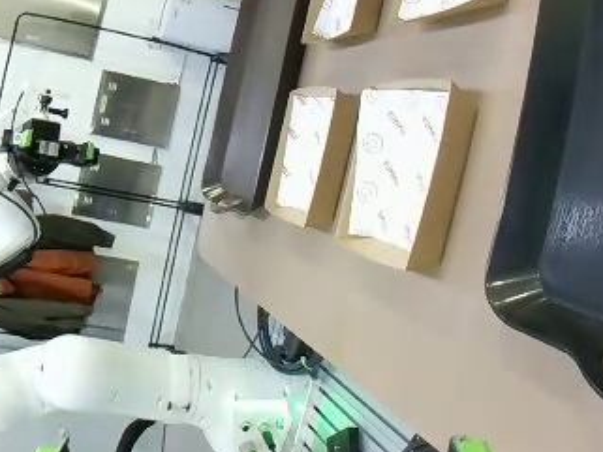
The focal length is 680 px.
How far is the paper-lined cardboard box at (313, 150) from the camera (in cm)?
71.9
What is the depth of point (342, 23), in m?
0.685
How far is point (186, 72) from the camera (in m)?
4.294
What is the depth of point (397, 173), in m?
0.544
